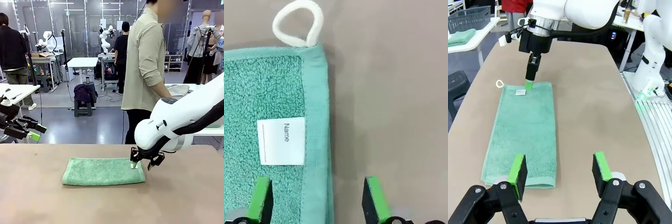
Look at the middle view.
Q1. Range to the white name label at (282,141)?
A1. Approximately 16.7 cm

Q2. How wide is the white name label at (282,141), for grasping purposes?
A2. Approximately 3.3 cm

